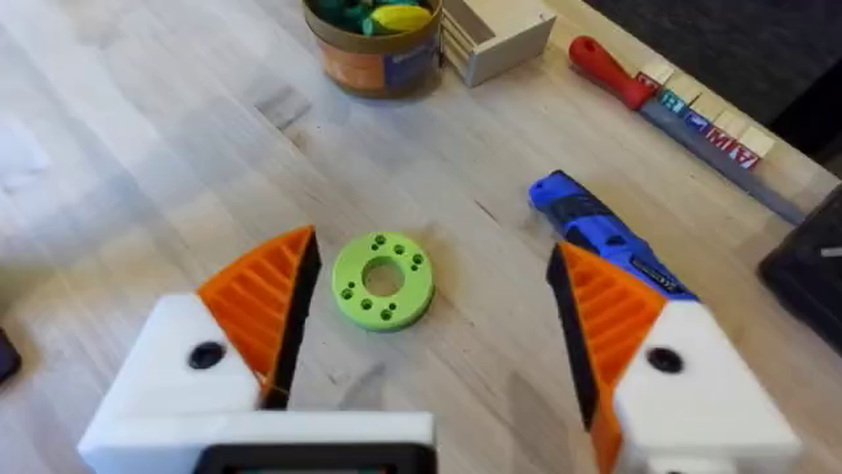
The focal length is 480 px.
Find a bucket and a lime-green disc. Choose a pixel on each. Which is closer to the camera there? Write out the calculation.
Bucket: pixel (378, 66), depth ~ 46.6 cm
Lime-green disc: pixel (378, 314), depth ~ 40.7 cm
Compare the depths: 40.7 < 46.6
Answer: lime-green disc
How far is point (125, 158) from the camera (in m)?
0.476
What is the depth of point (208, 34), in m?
0.551
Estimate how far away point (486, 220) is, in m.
0.474
